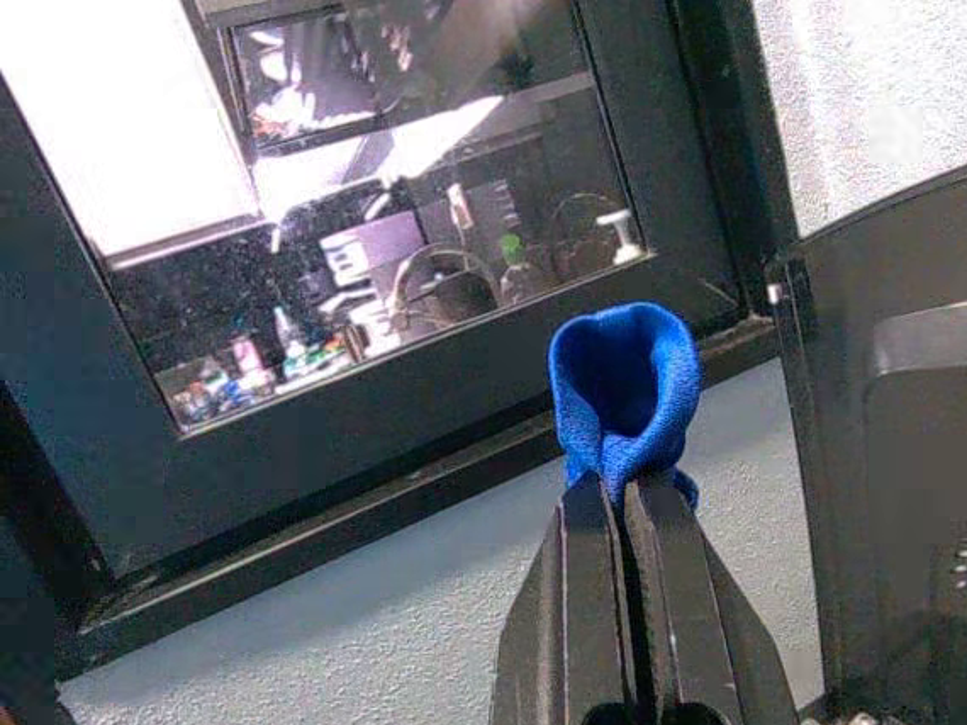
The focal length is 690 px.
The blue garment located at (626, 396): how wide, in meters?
Looks like 0.024 meters.
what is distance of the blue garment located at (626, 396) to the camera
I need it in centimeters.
It's roughly 11.9 centimeters from the lens.
